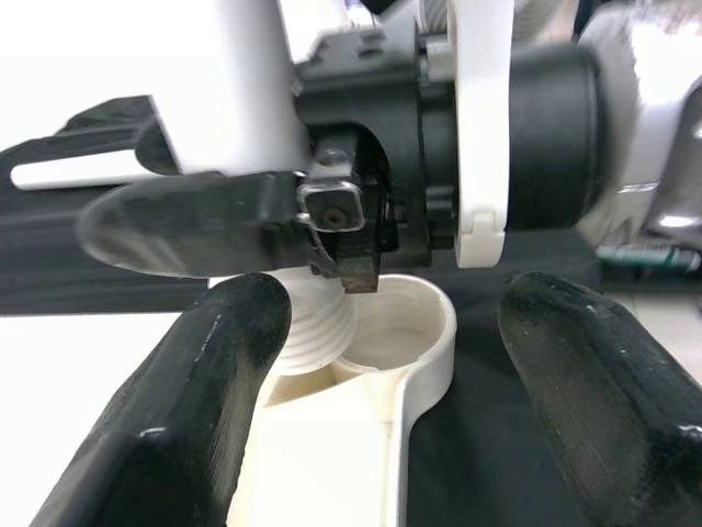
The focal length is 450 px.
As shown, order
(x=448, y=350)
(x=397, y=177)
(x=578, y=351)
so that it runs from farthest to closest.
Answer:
(x=448, y=350) → (x=397, y=177) → (x=578, y=351)

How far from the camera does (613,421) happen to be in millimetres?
61

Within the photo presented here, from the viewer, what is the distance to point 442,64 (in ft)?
0.31

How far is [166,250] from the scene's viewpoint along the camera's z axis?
10.7 centimetres

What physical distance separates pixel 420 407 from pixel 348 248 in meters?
0.12

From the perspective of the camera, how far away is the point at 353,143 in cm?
9.6

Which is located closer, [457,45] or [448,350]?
[457,45]

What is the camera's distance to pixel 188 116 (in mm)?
111

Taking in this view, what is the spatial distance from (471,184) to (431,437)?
0.441 feet

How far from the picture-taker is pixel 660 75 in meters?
0.08

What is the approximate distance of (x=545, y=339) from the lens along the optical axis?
0.263ft

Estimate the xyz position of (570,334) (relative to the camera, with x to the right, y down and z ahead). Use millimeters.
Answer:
(36, 13, 71)

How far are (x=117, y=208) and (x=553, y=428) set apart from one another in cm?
10.7

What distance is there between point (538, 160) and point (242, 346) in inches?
2.84

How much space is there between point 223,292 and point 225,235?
0.02m

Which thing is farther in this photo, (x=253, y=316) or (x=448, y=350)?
(x=448, y=350)

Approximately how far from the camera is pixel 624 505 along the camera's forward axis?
6.3 cm

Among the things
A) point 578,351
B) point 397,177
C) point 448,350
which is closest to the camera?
point 578,351

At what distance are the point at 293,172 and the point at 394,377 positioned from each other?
117mm

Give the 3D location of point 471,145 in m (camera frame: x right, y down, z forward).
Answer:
(0.024, -0.023, 0.089)

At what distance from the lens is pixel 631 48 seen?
0.08m

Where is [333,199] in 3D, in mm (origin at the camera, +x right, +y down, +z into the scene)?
(-3, -11, 86)

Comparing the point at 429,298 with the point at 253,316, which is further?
the point at 429,298
